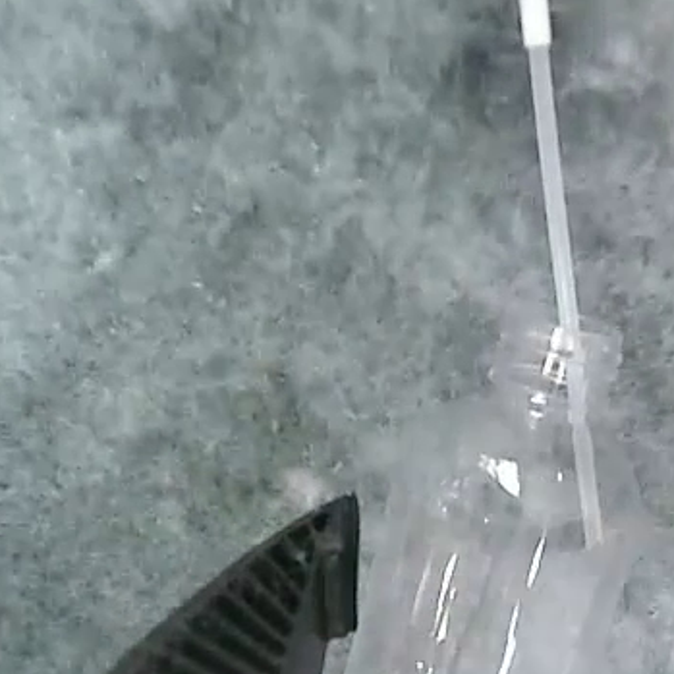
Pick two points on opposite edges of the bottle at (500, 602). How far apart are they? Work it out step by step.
Actual span ≈ 5.0 cm
Opposite edges: (370, 567), (604, 630)
Span in pixels = sqrt((604 - 370)^2 + (630 - 567)^2) = 242 px
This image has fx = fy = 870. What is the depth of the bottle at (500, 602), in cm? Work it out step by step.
Depth = focal length * actual span / span in pixels = 870 * 5.0 / 242 = 18.0 cm
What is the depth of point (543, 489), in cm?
17.3
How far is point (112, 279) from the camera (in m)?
0.161
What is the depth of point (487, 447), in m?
0.170
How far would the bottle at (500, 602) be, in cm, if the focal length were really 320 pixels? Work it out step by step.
Depth = focal length * actual span / span in pixels = 320 * 5.0 / 242 = 6.6 cm
